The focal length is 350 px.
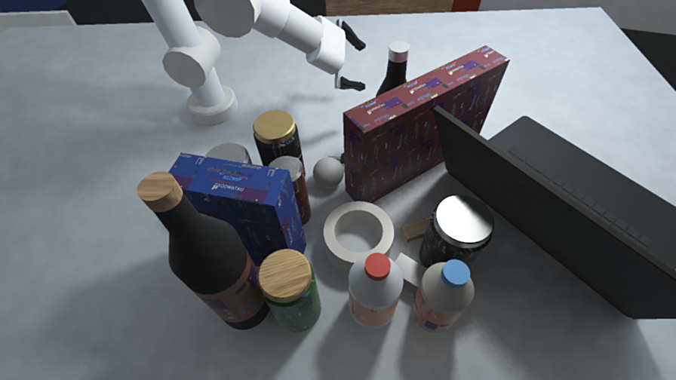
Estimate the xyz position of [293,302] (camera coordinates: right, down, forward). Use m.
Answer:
(-0.051, 0.131, 0.404)

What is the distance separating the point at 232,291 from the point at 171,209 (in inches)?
5.75

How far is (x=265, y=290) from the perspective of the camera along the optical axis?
0.40 metres

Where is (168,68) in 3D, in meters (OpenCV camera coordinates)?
(-0.322, -0.230, 0.661)

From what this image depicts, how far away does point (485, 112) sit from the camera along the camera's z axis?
0.64 m

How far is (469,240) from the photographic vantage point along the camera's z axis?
43.9cm

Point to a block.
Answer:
[415,229]

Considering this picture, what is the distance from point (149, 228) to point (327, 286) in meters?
0.34

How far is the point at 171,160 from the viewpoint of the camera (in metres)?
0.71

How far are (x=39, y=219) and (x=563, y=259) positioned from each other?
0.89m

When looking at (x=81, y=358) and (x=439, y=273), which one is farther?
(x=81, y=358)

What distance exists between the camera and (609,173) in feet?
2.08

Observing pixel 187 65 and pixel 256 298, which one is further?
pixel 187 65

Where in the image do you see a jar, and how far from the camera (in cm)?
[456, 231], 44.7 cm

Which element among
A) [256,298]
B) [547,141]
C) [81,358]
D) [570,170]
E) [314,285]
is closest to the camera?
[314,285]

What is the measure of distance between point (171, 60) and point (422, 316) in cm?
61.4

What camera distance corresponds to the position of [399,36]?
3.102ft

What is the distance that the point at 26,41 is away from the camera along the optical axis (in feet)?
3.27

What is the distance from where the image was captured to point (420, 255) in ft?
1.80
